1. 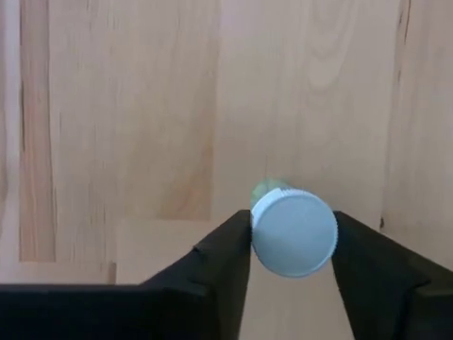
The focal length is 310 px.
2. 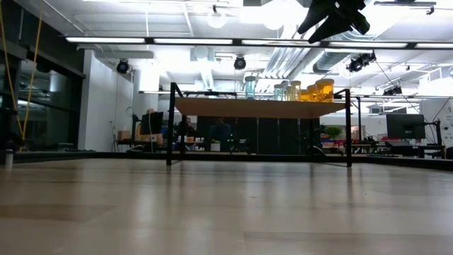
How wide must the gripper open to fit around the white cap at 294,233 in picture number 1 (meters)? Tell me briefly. Probably around 0.026 meters.
